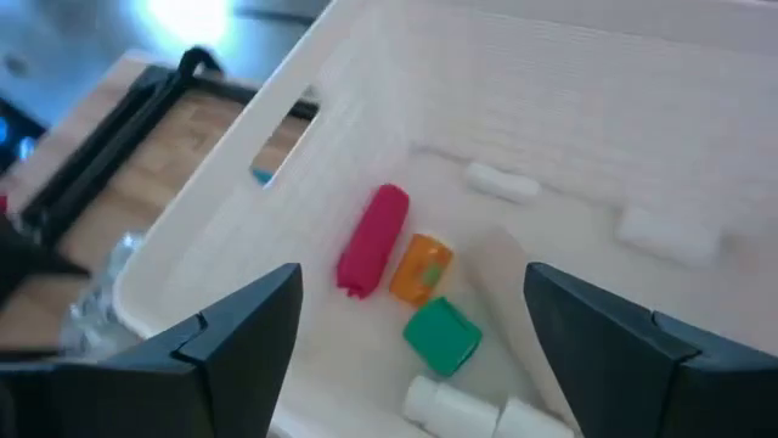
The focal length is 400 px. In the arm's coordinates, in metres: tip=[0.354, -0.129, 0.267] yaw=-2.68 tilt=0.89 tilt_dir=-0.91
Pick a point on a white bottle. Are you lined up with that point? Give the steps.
White bottle: at (455, 415)
Going straight down, the gripper lands at: (476, 388)
Offset right in the image ≈ -0.017 m
Offset up in the image ≈ -0.022 m
Image right, in the arm's axes = (cos(yaw), sin(yaw)) = (cos(-2.68), sin(-2.68)) = (-0.895, -0.445)
Image up, in the arm's axes = (-sin(yaw), cos(yaw)) = (0.445, -0.895)
Move = offset right × image right + offset up × image up = -0.017 × (-0.895, -0.445) + (-0.022) × (0.445, -0.895) = (0.005, 0.027) m
New position = tip + move = (0.354, -0.129) + (0.005, 0.027) = (0.359, -0.102) m
Length of the move = √(0.005² + 0.027²) = 0.027 m
Lined up (within 0.02 m)? 0.027 ≥ 0.02, so no
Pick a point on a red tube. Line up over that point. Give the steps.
Red tube: at (373, 237)
Going straight down, the gripper lands at: (476, 388)
Offset right in the image ≈ -0.082 m
Offset up in the image ≈ 0.134 m
Image right, in the arm's axes = (cos(yaw), sin(yaw)) = (cos(-2.68), sin(-2.68)) = (-0.895, -0.445)
Image up, in the arm's axes = (-sin(yaw), cos(yaw)) = (0.445, -0.895)
Move = offset right × image right + offset up × image up = -0.082 × (-0.895, -0.445) + 0.134 × (0.445, -0.895) = (0.133, -0.083) m
New position = tip + move = (0.354, -0.129) + (0.133, -0.083) = (0.487, -0.212) m
Length of the move = √(0.133² + (-0.083)²) = 0.157 m
Already lined up (within 0.02 m)? 0.157 ≥ 0.02, so no
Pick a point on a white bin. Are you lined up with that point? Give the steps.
White bin: at (605, 96)
Going straight down, the gripper lands at: (476, 388)
Offset right in the image ≈ 0.122 m
Offset up in the image ≈ 0.184 m
Image right, in the arm's axes = (cos(yaw), sin(yaw)) = (cos(-2.68), sin(-2.68)) = (-0.895, -0.445)
Image up, in the arm's axes = (-sin(yaw), cos(yaw)) = (0.445, -0.895)
Move = offset right × image right + offset up × image up = 0.122 × (-0.895, -0.445) + 0.184 × (0.445, -0.895) = (-0.027, -0.219) m
New position = tip + move = (0.354, -0.129) + (-0.027, -0.219) = (0.327, -0.348) m
Length of the move = √((-0.027)² + (-0.219)²) = 0.221 m
Lined up (within 0.02 m)? 0.221 ≥ 0.02, so no
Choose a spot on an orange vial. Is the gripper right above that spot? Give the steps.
Orange vial: at (428, 256)
Going straight down, the gripper lands at: (476, 388)
Offset right in the image ≈ -0.032 m
Offset up in the image ≈ 0.116 m
Image right, in the arm's axes = (cos(yaw), sin(yaw)) = (cos(-2.68), sin(-2.68)) = (-0.895, -0.445)
Image up, in the arm's axes = (-sin(yaw), cos(yaw)) = (0.445, -0.895)
Move = offset right × image right + offset up × image up = -0.032 × (-0.895, -0.445) + 0.116 × (0.445, -0.895) = (0.080, -0.090) m
New position = tip + move = (0.354, -0.129) + (0.080, -0.090) = (0.434, -0.219) m
Length of the move = √(0.080² + (-0.090)²) = 0.120 m
Lined up (within 0.02 m)? 0.120 ≥ 0.02, so no
